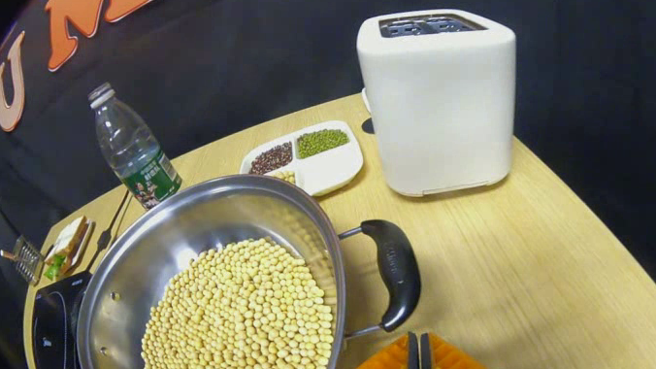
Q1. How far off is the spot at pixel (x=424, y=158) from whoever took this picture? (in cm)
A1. The distance between the lens and the spot at pixel (x=424, y=158) is 25.1 centimetres.

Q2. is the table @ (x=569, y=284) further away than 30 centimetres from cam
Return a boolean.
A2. False

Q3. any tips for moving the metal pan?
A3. Grip it firmly by the black handle and keep it level so the beans inside don't spill.

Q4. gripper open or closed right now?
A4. The gripper looks closed, or nearly so, with its two dark fingers close together.

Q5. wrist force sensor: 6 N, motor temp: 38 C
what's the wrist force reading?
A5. The wrist force sensor reads 6 N.

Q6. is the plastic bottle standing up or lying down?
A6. The bottle is standing upright.

